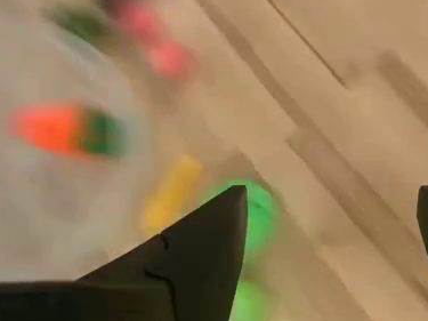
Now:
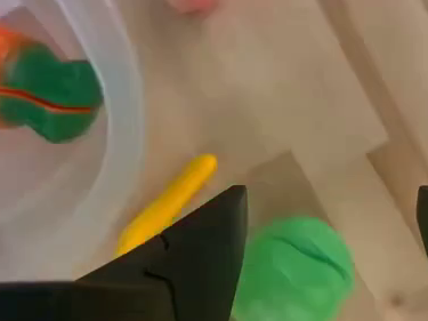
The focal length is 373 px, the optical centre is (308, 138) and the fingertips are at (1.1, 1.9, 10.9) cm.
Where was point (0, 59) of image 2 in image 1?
[86, 121]
